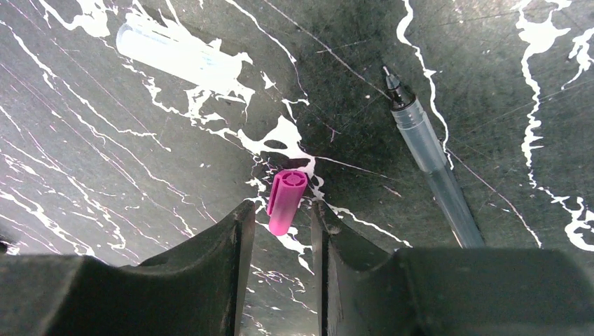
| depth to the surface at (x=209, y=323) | 0.08m |
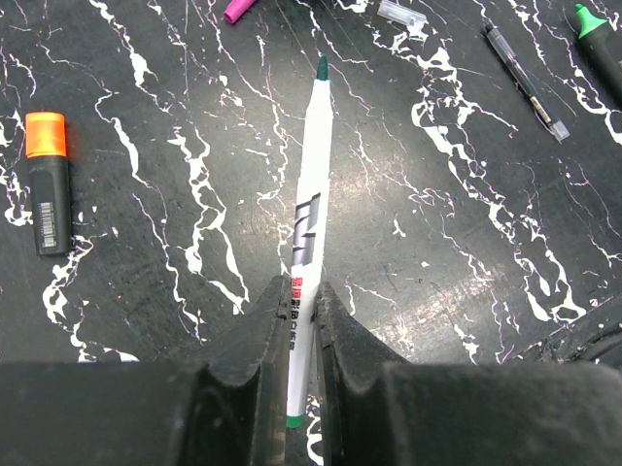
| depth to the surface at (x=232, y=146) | 0.33m |
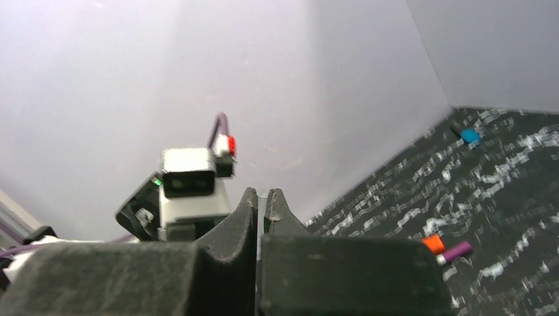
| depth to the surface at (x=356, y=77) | 0.72m |
